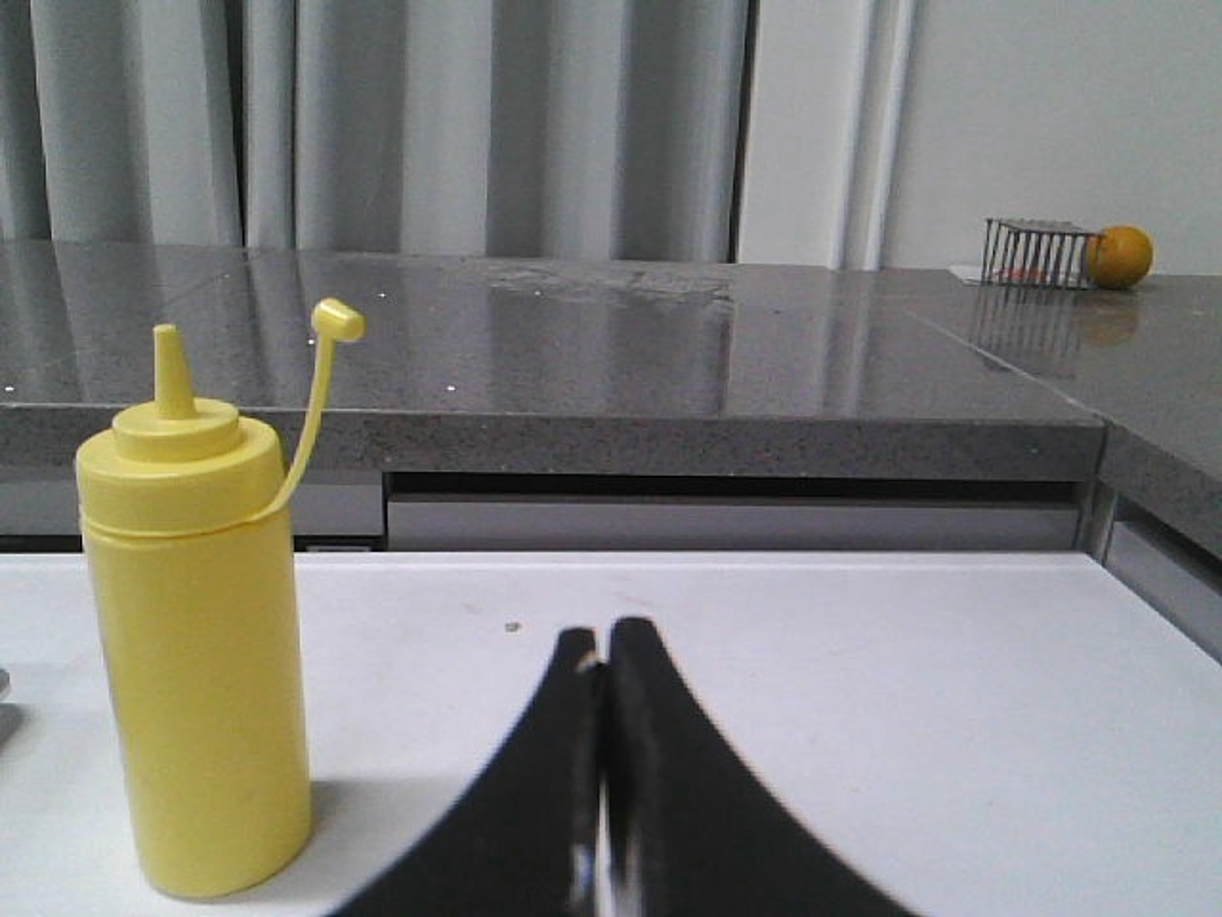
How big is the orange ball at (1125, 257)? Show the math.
True size ≈ 7.1 cm
Edge pixels: (1087, 257), (1154, 257)
Size in the image = 1154 − 1087 = 67 px
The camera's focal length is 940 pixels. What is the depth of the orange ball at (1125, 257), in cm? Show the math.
Distance = focal length × true size ÷ size in the image = 940 × 7.1 ÷ 67 = 99.6 cm
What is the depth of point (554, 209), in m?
1.177
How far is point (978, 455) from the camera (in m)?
0.598
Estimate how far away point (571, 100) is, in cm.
113.2
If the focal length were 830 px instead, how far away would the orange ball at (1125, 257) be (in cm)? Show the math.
Distance = focal length × true size ÷ size in the image = 830 × 7.1 ÷ 67 = 88.0 cm
